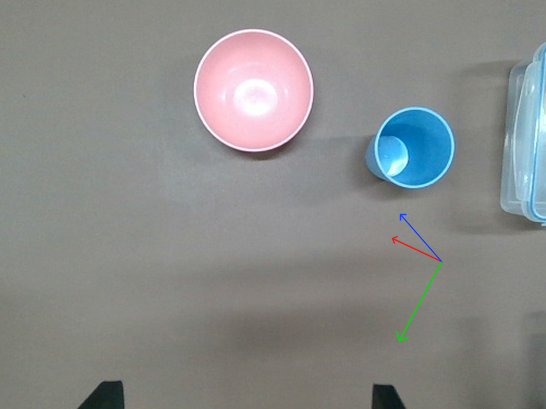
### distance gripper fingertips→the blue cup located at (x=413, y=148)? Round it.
roughly 43 centimetres

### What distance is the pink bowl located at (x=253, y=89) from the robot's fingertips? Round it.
roughly 43 centimetres

